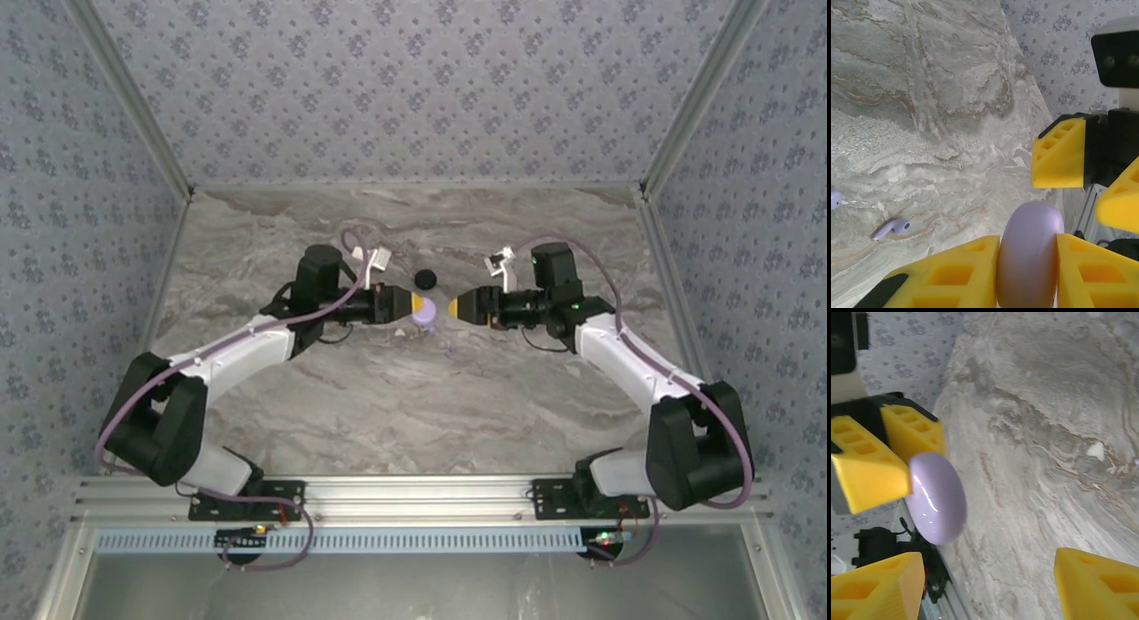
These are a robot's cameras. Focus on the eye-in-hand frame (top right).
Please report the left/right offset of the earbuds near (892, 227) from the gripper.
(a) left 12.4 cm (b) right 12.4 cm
(a) left 12.4 cm

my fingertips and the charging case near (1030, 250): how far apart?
1.2 cm

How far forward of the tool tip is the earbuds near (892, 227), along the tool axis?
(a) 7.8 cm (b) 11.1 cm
(b) 11.1 cm

